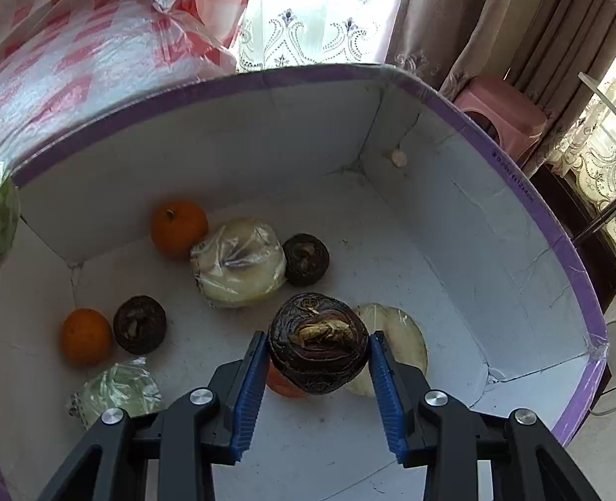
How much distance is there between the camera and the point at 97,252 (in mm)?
212

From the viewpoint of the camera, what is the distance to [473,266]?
7.89 inches

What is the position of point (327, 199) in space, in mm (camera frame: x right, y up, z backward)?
(17, 45, -265)

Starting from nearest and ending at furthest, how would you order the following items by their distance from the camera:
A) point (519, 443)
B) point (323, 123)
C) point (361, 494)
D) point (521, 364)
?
point (519, 443), point (361, 494), point (521, 364), point (323, 123)

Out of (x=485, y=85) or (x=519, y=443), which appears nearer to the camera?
(x=519, y=443)

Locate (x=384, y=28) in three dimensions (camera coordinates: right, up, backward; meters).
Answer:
(0.242, 0.738, -0.783)

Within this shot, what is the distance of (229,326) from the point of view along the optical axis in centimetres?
20.2

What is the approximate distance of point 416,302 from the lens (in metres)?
0.224

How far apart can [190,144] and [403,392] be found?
19.1 cm

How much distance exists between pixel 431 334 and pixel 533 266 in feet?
0.311

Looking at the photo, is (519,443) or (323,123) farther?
(323,123)

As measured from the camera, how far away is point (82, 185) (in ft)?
0.523

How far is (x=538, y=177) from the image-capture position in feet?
3.874

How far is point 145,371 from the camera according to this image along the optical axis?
0.155 m

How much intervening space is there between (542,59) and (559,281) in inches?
50.86

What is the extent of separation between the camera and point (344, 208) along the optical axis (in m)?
0.262

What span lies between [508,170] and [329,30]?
954 mm

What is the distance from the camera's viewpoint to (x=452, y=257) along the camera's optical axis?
0.718ft

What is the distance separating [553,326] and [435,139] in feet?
0.499

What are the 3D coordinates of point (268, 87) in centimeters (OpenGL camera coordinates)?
(-2.6, 10.6, -17.6)

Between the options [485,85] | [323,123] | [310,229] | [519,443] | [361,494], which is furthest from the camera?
[485,85]

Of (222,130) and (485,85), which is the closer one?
(222,130)

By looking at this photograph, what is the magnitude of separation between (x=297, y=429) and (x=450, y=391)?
0.116 metres
